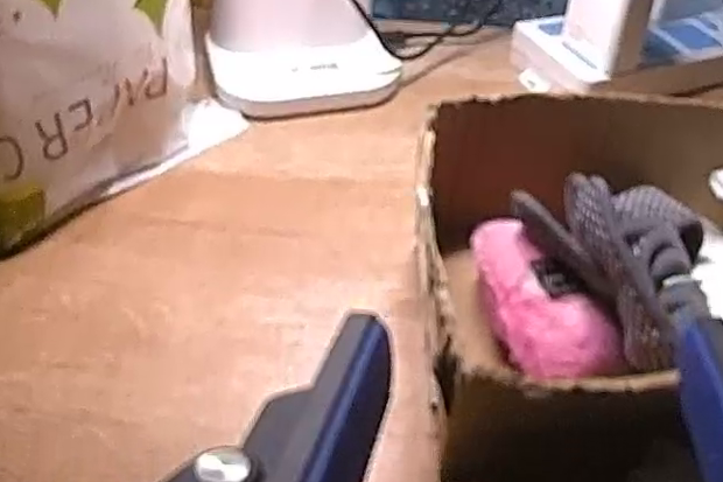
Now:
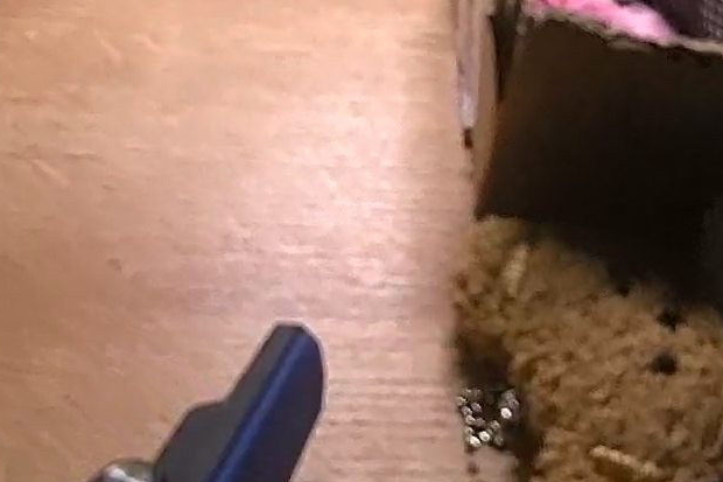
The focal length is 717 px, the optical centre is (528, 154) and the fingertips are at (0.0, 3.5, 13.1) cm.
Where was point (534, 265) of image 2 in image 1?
out of view
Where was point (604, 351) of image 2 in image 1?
out of view
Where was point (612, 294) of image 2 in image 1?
out of view
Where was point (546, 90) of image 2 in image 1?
[481, 414]
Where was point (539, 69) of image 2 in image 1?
[473, 404]
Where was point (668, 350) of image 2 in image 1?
out of view
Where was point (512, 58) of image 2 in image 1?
[453, 394]
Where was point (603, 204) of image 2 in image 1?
[548, 468]
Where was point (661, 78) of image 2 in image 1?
[570, 406]
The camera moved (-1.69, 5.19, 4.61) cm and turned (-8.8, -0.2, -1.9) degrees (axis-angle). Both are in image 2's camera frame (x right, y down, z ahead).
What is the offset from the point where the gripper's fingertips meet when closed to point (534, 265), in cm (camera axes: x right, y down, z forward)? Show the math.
Same point in image 1: out of view, so can't triangulate
Depth ~ 14.3 cm
Right of the camera = (x - centre x) * depth / focal length = (534 - 528) * 14.3 / 717 = 0.1 cm
Down from the camera = (y - centre y) * depth / focal length = (265 - 154) * 14.3 / 717 = 2.2 cm
Offset = (right, down, depth) - fingertips = (0.1, 2.2, 14.3) - (0.0, 3.5, 13.1) = (0.1, -1.3, 1.2) cm
Would closing now pinch that exact spot? no
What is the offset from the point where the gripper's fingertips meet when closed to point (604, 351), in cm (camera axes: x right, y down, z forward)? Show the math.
Same point in image 1: out of view, so can't triangulate
Depth ~ 12.8 cm
Right of the camera = (x - centre x) * depth / focal length = (604 - 528) * 12.8 / 717 = 1.4 cm
Down from the camera = (y - centre y) * depth / focal length = (351 - 154) * 12.8 / 717 = 3.5 cm
Offset = (right, down, depth) - fingertips = (1.4, 3.5, 12.8) - (0.0, 3.5, 13.1) = (1.4, 0.0, -0.3) cm
Would closing now pinch that exact spot? yes
